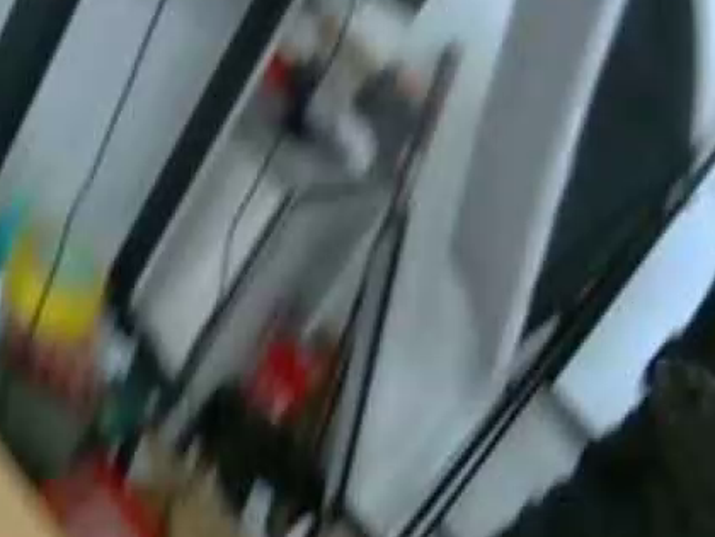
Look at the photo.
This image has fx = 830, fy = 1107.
The range offset of pixel (285, 186) beyond pixel (16, 285) is 0.80 meters.
Measured from the camera, pixel (34, 345) is 0.96 meters away.
The estimated depth of pixel (200, 34) from the camera is 1.21 meters.
Pixel (402, 317) is at a depth of 2.62 meters.
The camera is separated from pixel (421, 99) by 2.50 meters.
The estimated depth of pixel (211, 4) from the camera is 1.19 meters.
